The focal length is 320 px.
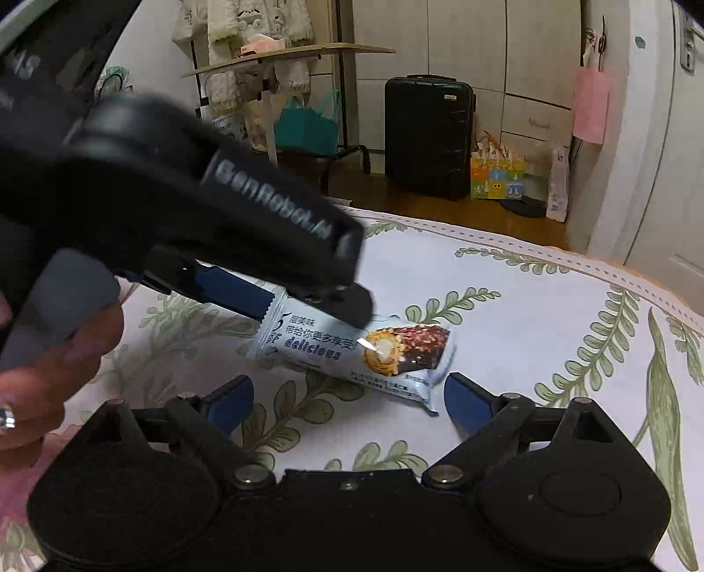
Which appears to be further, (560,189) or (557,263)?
(560,189)

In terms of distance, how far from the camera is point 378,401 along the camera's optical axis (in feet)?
0.49

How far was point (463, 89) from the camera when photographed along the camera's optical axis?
1.01 metres

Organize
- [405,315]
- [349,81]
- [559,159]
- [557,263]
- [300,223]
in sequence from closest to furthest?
[300,223], [405,315], [557,263], [559,159], [349,81]

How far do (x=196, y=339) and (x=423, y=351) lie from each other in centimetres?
13.6

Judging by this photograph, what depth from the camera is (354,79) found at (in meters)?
1.30

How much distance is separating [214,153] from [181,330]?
0.520 ft

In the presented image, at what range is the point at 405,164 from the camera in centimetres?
131.7

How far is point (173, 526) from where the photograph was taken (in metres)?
0.04

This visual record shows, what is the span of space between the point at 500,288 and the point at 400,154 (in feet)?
4.13

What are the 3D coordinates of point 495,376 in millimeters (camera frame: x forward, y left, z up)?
(154, -76, -36)

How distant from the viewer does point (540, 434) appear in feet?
0.27

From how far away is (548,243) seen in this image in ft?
3.57

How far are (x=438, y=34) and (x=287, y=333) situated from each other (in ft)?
5.02

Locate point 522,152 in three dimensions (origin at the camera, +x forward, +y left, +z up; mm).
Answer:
(1230, -803, 698)

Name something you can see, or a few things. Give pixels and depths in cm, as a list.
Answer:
- white-wrapped chocolate snack bar [352,352]: 14.8 cm
- colourful gift bag [497,176]: 128.2 cm
- black suitcase [429,137]: 119.3 cm
- bed [550,317]: 18.3 cm

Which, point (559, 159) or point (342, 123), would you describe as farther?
point (342, 123)

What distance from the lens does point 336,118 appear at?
4.464ft
